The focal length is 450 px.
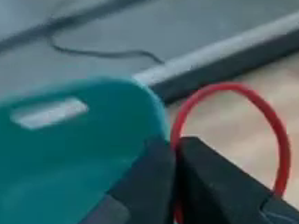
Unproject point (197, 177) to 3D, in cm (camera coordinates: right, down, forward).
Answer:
(0.9, 1.2, 8.5)

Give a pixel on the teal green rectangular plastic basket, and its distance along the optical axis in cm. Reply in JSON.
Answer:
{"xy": [51, 163], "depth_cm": 32.9}

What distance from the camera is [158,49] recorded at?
4.894 ft

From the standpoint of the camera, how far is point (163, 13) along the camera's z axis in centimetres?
158.5

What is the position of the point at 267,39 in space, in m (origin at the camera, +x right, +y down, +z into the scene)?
(0.095, -0.059, 0.363)

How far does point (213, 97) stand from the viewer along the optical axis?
359mm

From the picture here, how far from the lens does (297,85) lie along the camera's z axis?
1.169 feet

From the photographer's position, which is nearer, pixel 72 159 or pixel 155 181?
pixel 155 181

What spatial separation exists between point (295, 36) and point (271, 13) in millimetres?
1212

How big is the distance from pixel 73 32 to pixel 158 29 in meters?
0.309

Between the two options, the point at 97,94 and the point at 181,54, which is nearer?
the point at 97,94

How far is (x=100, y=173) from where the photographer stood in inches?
12.97

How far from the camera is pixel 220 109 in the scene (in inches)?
13.86

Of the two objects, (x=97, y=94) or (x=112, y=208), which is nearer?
(x=112, y=208)

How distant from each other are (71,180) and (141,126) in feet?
0.238

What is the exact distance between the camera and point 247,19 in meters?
1.502

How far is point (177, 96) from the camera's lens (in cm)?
35.5

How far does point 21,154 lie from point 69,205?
50 millimetres
